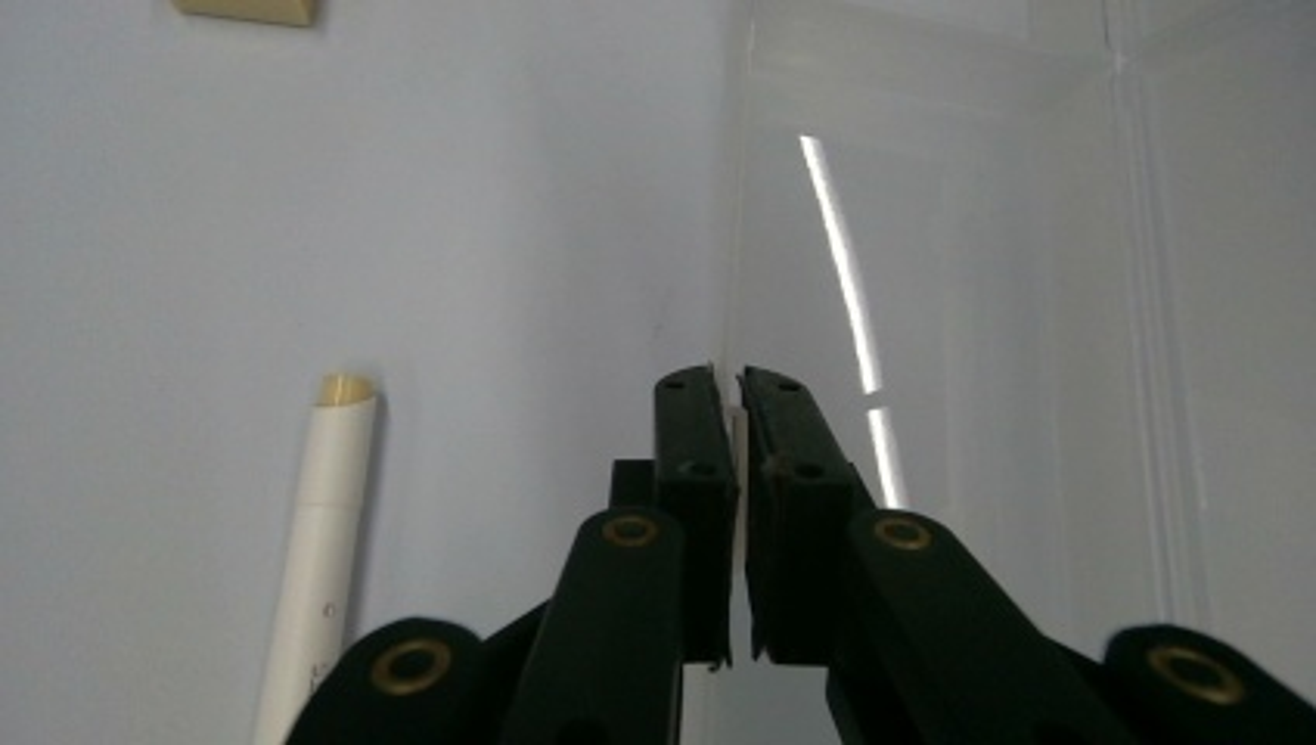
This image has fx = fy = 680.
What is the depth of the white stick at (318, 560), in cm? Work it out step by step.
True size ≈ 1.3 cm
Opposite edges: (287, 555), (354, 567)
Apparent size = √((354 − 287)² + (567 − 555)²) = 68 px
Depth = focal length × true size / apparent size = 680 × 1.3 / 68 = 13.0 cm
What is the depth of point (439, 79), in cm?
18.3
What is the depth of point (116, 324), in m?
0.150
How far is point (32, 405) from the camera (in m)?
0.142
